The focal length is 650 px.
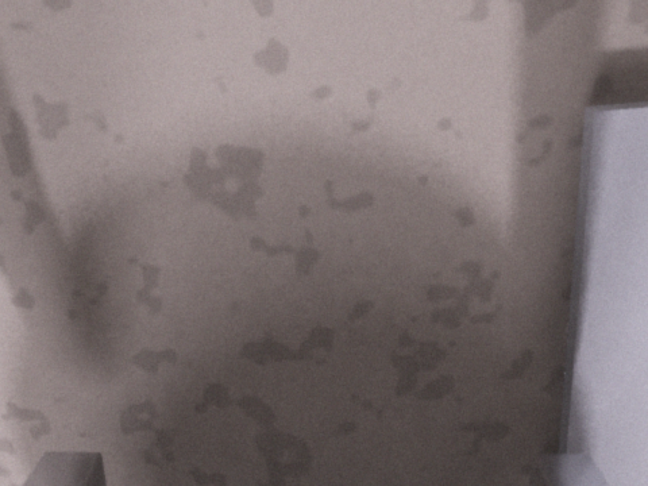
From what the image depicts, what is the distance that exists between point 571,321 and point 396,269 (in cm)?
2.7

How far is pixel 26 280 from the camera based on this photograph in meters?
0.093

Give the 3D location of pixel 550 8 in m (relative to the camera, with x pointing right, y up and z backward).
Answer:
(0.028, 0.029, -0.079)

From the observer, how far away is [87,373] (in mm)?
99

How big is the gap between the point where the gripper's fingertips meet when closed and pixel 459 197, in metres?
0.046

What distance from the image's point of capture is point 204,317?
96 mm

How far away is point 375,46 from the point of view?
0.081 m

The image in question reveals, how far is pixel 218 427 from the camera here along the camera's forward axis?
103 millimetres

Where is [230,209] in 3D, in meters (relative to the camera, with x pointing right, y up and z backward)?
(-0.013, 0.005, -0.089)

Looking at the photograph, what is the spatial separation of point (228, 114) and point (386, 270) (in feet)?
0.102

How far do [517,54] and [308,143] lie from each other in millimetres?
29

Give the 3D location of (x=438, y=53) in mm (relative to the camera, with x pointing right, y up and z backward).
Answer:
(14, 24, -81)

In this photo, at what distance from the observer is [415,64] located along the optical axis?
0.267 feet

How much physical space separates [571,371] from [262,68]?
0.063m

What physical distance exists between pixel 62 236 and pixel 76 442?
0.119 ft

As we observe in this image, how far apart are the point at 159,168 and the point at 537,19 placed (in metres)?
0.052

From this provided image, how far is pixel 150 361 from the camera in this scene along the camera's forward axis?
9.9 centimetres

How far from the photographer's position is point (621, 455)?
0.102 metres

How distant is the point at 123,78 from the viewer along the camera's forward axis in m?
0.082
